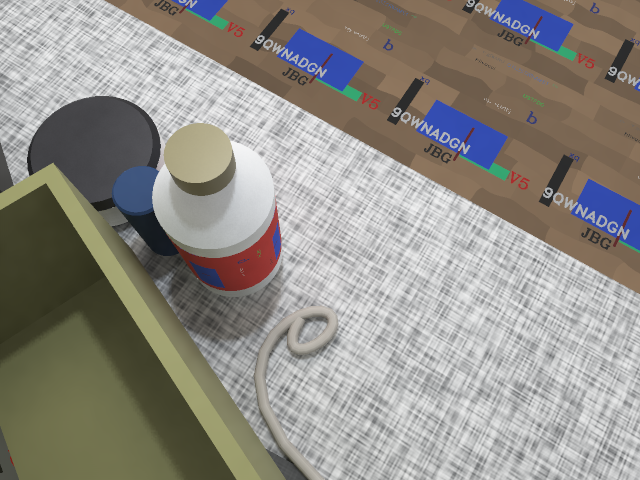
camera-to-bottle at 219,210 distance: 25.9 cm
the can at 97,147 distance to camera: 35.5 cm
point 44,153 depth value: 35.2 cm
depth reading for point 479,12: 137.9 cm
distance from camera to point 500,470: 32.4 cm
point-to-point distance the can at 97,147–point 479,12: 126.4 cm
